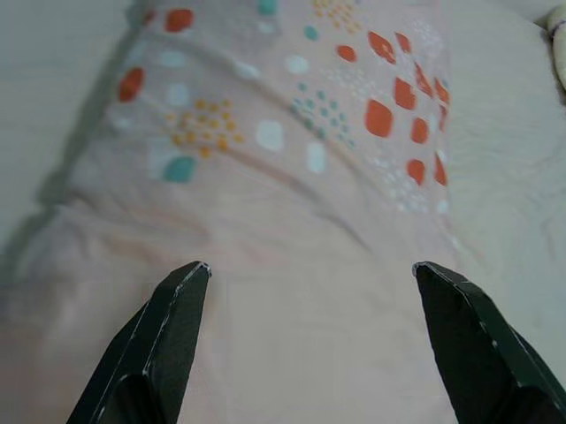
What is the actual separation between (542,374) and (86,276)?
22.9cm

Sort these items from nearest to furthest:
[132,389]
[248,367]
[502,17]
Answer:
[132,389] < [248,367] < [502,17]

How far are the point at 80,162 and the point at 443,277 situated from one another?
238 millimetres

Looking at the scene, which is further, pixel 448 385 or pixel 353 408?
pixel 353 408

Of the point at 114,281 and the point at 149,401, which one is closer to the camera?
the point at 149,401

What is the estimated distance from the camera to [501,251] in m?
0.55

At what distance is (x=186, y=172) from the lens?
246mm

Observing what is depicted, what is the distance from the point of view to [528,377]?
0.224 ft

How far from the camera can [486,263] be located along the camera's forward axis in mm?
521

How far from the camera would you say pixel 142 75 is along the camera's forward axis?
10.81 inches

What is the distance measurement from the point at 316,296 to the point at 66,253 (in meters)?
0.16

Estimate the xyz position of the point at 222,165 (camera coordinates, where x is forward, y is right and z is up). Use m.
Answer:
(0.254, -0.045, 0.032)

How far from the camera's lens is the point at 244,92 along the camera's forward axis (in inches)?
11.16

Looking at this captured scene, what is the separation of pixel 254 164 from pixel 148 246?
0.09 m

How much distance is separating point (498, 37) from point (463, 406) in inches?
38.29

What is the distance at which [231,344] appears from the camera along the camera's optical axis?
20.8 cm

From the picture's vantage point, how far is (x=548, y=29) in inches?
35.10

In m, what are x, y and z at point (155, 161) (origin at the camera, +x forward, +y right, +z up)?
(0.248, -0.091, 0.034)

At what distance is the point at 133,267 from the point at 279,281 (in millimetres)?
94

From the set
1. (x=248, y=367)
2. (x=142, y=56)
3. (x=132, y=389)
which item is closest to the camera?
(x=132, y=389)

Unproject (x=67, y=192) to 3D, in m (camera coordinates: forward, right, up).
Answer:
(0.236, -0.144, 0.012)

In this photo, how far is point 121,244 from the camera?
0.768ft

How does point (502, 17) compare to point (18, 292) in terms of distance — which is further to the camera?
point (502, 17)
